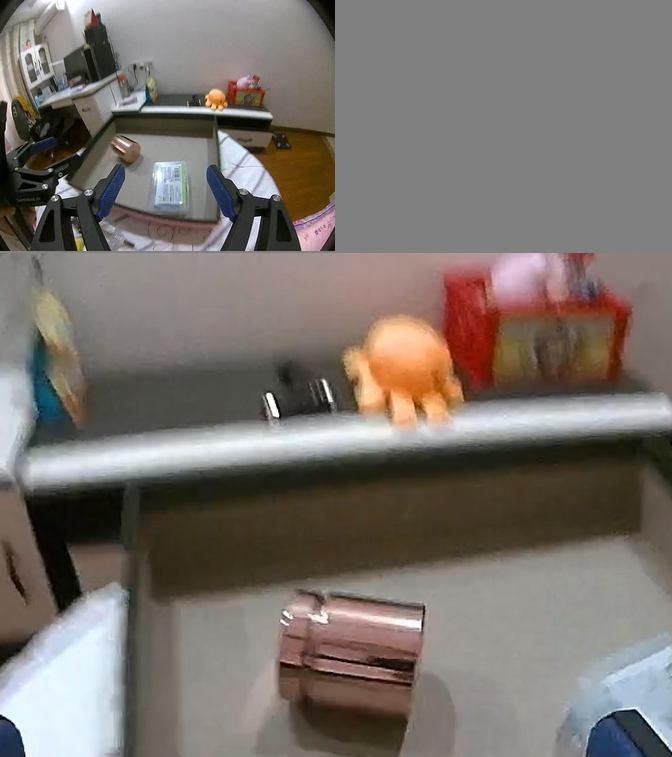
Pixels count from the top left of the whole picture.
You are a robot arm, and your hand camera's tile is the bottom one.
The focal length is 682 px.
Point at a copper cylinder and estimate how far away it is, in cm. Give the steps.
Pixel: (352, 647)
Endpoints: (279, 645), (418, 663)
Size in the image = sqrt((418 - 279)^2 + (663 - 645)^2) = 140 px
Real size ≈ 5.0 cm
Depth = focal length * real size / size in the image = 682 * 5.0 / 140 = 24.4 cm
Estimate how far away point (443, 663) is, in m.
0.29
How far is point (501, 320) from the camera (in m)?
1.13
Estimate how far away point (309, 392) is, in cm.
113.0
